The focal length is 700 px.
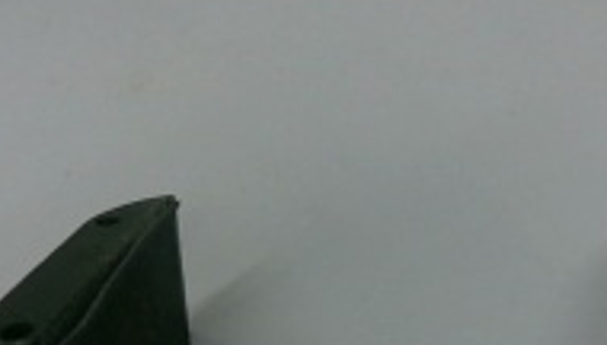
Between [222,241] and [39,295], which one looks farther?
[222,241]

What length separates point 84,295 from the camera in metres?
0.070

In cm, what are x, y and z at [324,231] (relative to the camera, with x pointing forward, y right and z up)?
(11.5, 0.4, -1.0)

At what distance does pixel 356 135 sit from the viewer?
0.128 m

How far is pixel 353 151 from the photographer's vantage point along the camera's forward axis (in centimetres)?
12.6

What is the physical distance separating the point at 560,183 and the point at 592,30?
44 mm

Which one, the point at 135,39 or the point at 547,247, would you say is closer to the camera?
the point at 547,247

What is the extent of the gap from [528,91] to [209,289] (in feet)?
0.234

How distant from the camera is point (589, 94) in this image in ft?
0.429

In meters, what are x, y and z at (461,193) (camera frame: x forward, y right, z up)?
(0.118, 0.028, -0.004)

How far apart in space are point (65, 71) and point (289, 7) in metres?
0.048

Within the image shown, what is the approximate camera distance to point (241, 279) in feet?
0.363

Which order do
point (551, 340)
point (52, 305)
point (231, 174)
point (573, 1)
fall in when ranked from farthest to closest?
point (573, 1)
point (231, 174)
point (551, 340)
point (52, 305)

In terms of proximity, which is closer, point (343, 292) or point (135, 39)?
point (343, 292)

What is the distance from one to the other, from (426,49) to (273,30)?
0.107 ft

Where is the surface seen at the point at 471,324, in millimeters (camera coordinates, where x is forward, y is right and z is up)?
(102, 25, -23)

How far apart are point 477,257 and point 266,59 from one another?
61mm

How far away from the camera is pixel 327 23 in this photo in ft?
0.489

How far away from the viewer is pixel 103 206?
0.123m

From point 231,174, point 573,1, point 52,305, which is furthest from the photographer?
point 573,1

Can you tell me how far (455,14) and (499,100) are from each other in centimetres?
2.7

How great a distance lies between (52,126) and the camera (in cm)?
13.5

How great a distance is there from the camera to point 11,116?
0.138 metres
